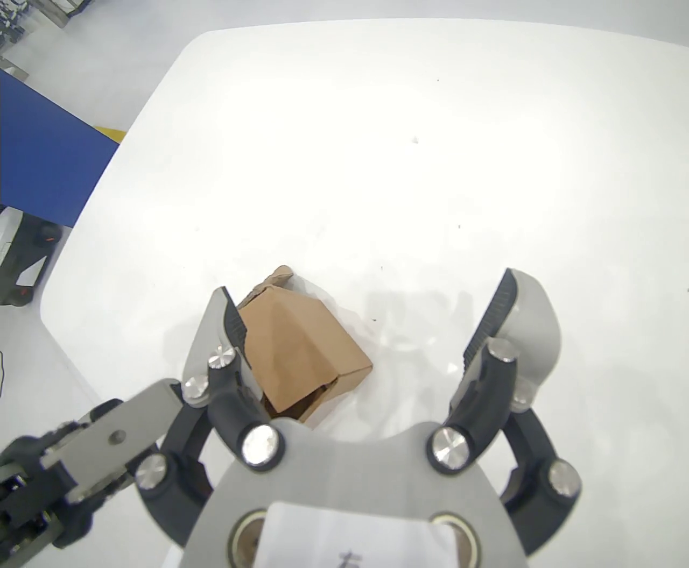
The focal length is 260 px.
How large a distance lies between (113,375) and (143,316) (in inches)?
3.24

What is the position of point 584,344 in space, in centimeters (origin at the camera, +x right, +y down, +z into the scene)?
(16.6, 5.1, 18.0)

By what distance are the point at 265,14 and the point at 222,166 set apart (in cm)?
215.0

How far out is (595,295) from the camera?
0.186 m

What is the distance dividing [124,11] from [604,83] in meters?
4.656

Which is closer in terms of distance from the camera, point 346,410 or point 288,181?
point 346,410

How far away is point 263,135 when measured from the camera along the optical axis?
1.081 feet

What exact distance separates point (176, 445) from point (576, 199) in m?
0.292

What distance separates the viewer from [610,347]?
0.175 m

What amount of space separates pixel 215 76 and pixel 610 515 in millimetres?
670

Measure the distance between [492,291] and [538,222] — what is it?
0.226 ft

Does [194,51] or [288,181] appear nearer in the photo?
[288,181]

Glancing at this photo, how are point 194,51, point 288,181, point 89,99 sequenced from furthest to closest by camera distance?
point 89,99 → point 194,51 → point 288,181

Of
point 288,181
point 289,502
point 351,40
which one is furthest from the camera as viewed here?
point 351,40

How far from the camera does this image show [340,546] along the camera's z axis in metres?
0.043

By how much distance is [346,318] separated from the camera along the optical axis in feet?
0.770

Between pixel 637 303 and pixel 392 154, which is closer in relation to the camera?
pixel 637 303

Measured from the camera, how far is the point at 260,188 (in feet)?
1.005

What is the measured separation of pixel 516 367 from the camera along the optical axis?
0.072m

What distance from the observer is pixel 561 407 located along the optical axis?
174 mm

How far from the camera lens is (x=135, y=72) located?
195.5cm

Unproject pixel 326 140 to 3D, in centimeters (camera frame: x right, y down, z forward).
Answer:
(-2.8, -15.3, 29.7)

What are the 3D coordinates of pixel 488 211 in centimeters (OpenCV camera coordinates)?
(11.9, -5.3, 22.4)
